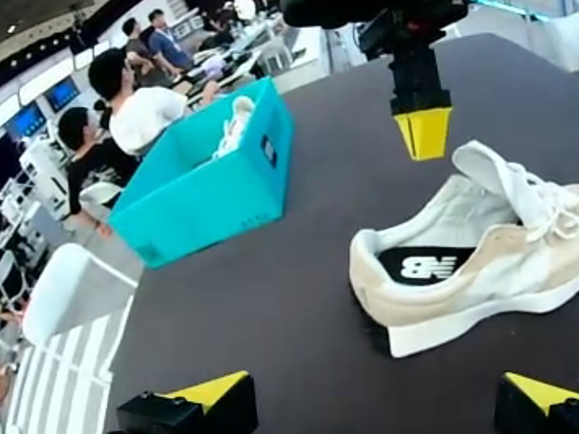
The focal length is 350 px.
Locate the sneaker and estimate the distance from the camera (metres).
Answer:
(493, 256), 0.223 metres

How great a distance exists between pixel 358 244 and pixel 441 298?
0.078 meters

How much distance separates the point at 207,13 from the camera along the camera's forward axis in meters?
5.613

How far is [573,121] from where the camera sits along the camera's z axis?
1.338 feet

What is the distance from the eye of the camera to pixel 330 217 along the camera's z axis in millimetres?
497

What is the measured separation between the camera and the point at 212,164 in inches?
19.31

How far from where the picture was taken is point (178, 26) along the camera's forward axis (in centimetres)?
548.3

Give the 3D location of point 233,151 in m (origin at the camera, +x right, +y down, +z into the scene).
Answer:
(-0.081, -0.091, 0.477)

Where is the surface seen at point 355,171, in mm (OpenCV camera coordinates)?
(106, -76, 556)

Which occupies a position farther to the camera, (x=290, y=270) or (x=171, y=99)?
(x=171, y=99)

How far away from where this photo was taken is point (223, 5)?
218.48 inches

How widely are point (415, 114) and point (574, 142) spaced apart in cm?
37.8

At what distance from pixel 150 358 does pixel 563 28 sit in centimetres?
245.2

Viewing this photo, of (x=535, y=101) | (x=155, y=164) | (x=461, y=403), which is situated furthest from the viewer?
(x=155, y=164)

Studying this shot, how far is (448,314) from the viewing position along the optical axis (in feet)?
0.857

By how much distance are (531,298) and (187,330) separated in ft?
1.435

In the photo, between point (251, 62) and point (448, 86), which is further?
point (251, 62)

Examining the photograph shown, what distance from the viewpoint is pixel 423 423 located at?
238 mm
